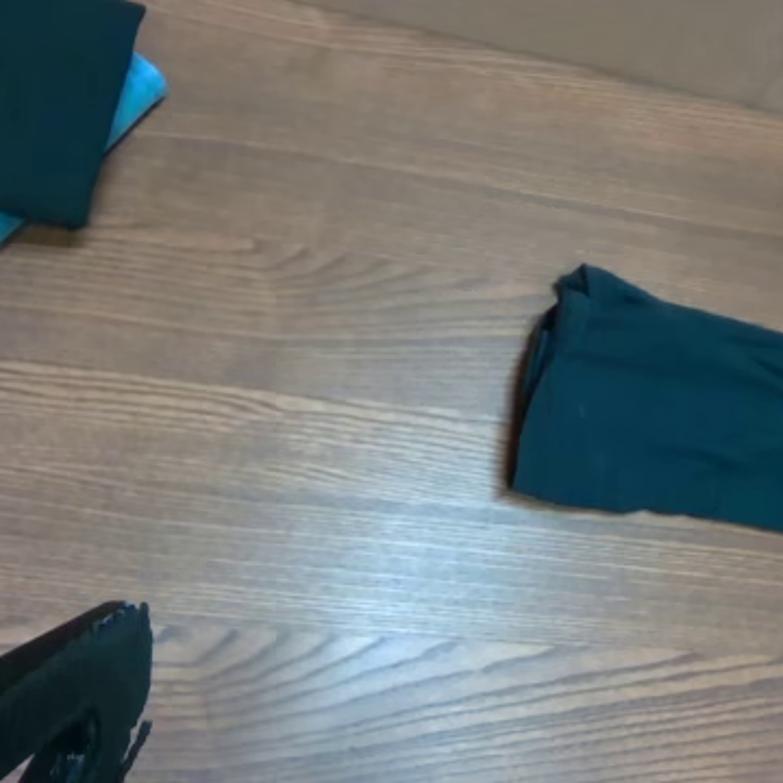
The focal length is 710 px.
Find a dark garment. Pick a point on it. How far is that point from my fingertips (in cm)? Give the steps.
Where the fingertips would meet: at (480, 643), depth ≈ 9.5 cm
Dark garment: at (699, 416), depth ≈ 56.7 cm
Forward = object depth − fingertip depth = 56.7 − 9.5 = 47.2 cm
Right of the fingertips ≈ 17.1 cm
Down from the fingertips ≈ -1.5 cm
Straight-line distance = √(forward² + right² + down²) = √(47.2² + 17.1² + (-1.5)²) = 50.2 cm
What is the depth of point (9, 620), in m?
0.42
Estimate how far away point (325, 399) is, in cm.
51.2
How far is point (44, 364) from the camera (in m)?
0.47
